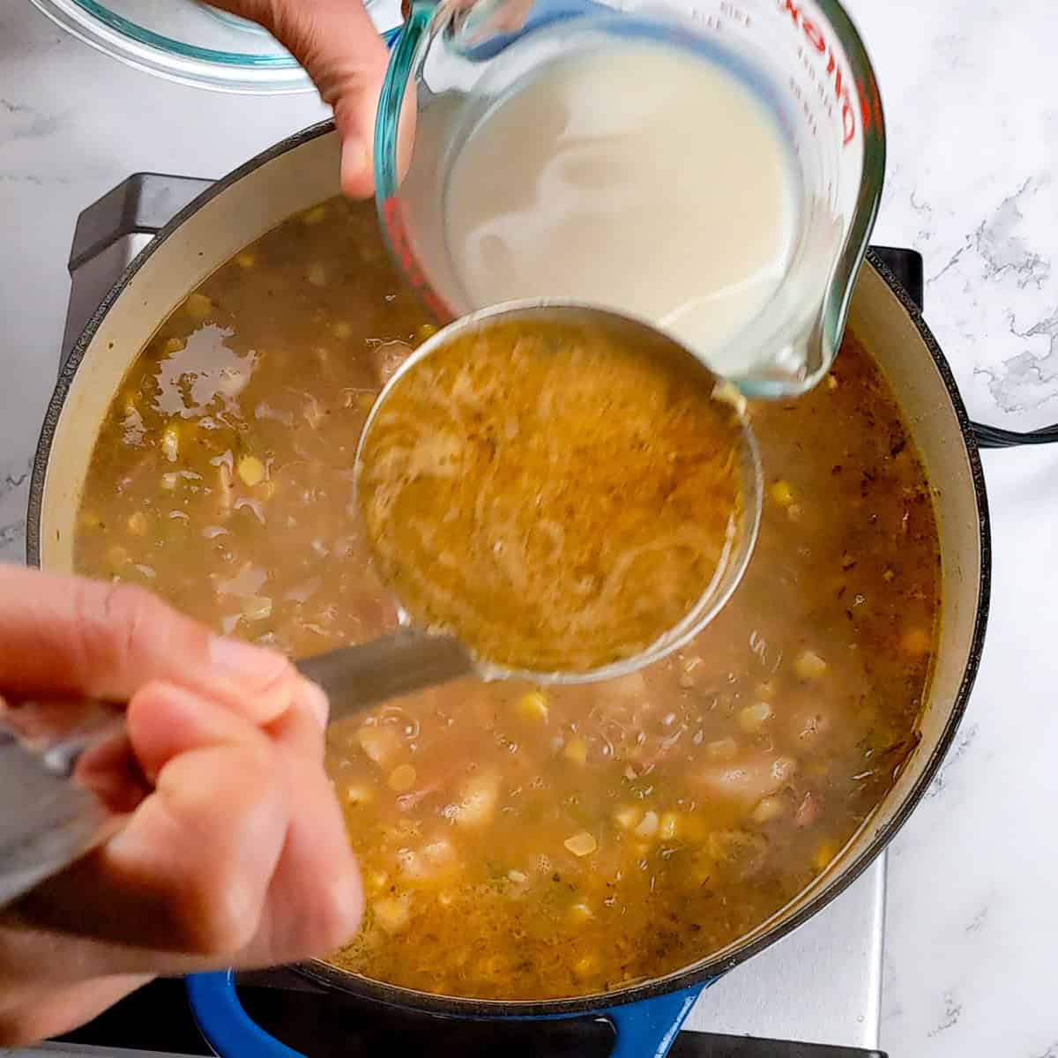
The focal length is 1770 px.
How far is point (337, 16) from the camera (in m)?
0.561
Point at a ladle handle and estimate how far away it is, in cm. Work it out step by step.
Pixel: (386, 668)
Edge pixels: (303, 675), (466, 654)
Size in pixels = sqrt((466 - 303)^2 + (675 - 654)^2) = 164 px
Actual size ≈ 4.5 cm
Depth = focal length * actual size / size in pixels = 1770 * 4.5 / 164 = 48.6 cm
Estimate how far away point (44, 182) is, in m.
0.645
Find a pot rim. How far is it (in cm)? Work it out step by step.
Pixel: (707, 964)
Edge pixels: (78, 343), (877, 853)
Size in pixels = sqrt((877 - 78)^2 + (853 - 343)^2) = 948 px
Actual size ≈ 27.8 cm
Depth = focal length * actual size / size in pixels = 1770 * 27.8 / 948 = 51.9 cm
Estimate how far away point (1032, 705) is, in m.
0.617
